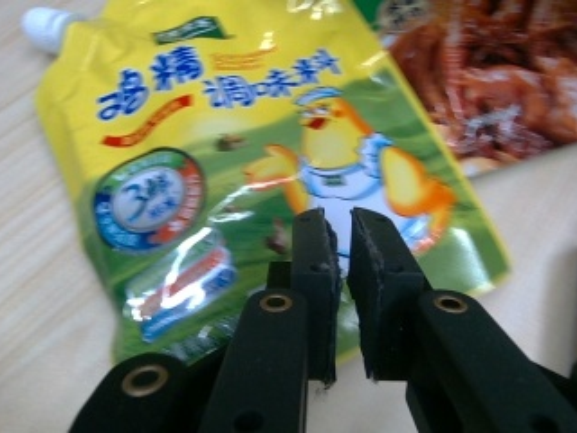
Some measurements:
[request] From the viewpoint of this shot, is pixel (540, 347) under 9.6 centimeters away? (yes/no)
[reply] No
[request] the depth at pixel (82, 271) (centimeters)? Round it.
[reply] 15 centimeters
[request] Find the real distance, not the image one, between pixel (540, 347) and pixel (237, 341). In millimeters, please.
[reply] 124 millimeters
